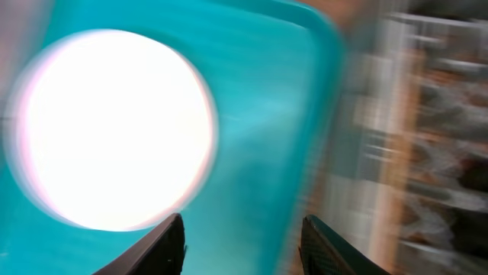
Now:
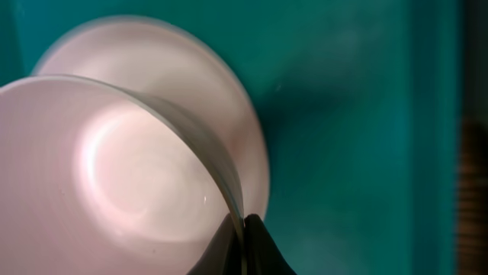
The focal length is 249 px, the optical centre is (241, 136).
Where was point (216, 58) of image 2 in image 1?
[207, 91]
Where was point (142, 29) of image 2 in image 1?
[171, 57]
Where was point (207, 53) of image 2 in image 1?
[203, 87]
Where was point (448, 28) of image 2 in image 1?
[324, 125]
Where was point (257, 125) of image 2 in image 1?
[215, 137]
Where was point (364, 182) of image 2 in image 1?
[261, 191]
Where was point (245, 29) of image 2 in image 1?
[229, 83]
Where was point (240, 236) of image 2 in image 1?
on the gripper
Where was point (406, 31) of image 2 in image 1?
[306, 119]
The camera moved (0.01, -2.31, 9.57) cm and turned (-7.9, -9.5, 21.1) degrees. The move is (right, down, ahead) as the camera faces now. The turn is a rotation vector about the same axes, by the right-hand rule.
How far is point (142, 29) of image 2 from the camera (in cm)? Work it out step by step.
Same point in image 1: (171, 57)
Lens distortion: small
With the camera's turn undone = (171, 57) rotated by (7.9, 9.5, -21.1) degrees = (181, 46)
Disparity in x = 181 - 142 = 39 px
Pixels from centre = 181 - 241 = -60 px
Depth = (focal length * move right - pixels from centre * move ahead) / disparity = (249 * 0.01 - (-60) * 9.57) / 39 = (2.49 - (-574.2)) / 39 = 576.69 / 39 = 14.8 cm
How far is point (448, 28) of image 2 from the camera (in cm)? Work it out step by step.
Same point in image 1: (324, 125)
Lens distortion: small
With the camera's turn undone = (324, 125) rotated by (7.9, 9.5, -21.1) degrees = (358, 49)
Disparity in x = 358 - 448 = -90 px
Pixels from centre = 358 - 241 = 117 px
Depth = (focal length * move right - pixels from centre * move ahead) / disparity = (249 * 0.01 - 117 * 9.57) / (-90) = (2.49 - 1119.69) / (-90) = -1117.2 / (-90) = 12.4 cm
